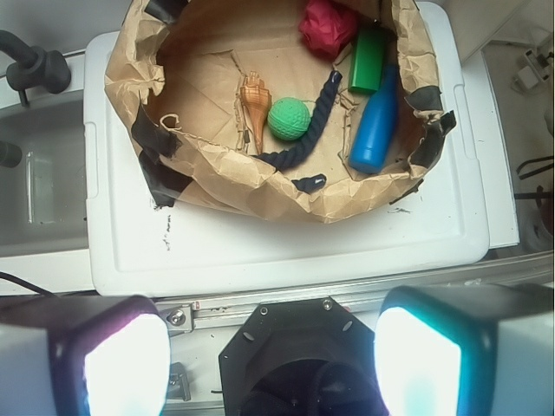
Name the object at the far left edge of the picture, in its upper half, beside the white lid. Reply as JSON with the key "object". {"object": "sink"}
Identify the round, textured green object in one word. Ball
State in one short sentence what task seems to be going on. A robot gripper seems to be about to pick items out of a paper bag.
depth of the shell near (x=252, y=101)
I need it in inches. 10.5 inches
